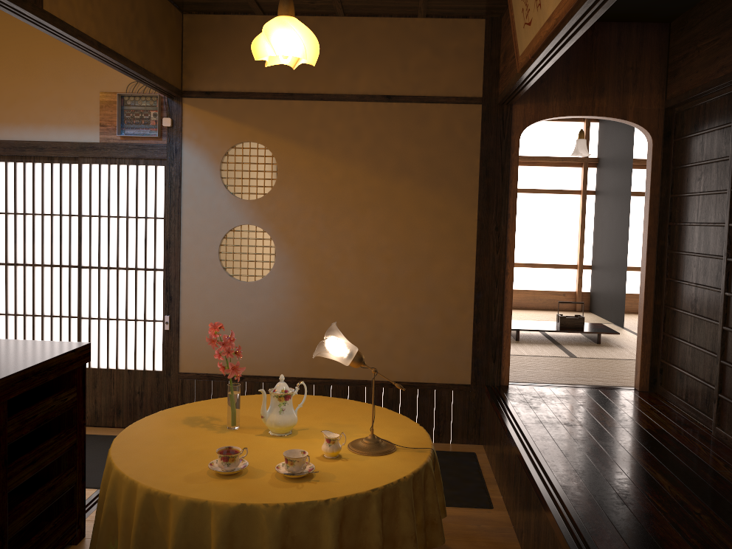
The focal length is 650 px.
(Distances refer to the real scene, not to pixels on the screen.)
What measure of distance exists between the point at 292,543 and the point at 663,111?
387 cm

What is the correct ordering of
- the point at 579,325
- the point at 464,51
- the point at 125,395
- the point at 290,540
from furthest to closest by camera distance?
the point at 579,325 → the point at 125,395 → the point at 464,51 → the point at 290,540

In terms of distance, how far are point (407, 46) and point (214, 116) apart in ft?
4.81

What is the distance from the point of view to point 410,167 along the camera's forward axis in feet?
15.2

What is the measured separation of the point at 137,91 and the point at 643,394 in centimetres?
419

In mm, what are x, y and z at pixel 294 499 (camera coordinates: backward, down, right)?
(-2155, 735, -232)

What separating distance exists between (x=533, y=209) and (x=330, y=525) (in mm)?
11533

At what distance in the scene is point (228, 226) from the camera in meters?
4.74

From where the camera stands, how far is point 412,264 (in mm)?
4698

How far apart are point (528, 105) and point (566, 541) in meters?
3.06

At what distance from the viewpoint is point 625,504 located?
2800 millimetres

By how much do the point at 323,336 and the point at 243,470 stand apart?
7.89 ft

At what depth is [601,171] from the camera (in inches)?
334

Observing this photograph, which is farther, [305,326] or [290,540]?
[305,326]

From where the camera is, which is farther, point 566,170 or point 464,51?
point 566,170

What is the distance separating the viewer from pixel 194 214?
4746 mm

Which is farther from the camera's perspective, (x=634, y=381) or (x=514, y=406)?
(x=634, y=381)

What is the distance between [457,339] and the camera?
15.5 feet

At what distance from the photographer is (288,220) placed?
4717 mm

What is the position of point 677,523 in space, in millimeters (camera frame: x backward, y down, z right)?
(-2634, 993, 1241)

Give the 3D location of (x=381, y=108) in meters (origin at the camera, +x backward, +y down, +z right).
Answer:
(-4.62, -1.18, 0.11)

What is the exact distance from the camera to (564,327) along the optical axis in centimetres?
669

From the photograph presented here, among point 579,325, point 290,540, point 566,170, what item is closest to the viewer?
point 290,540
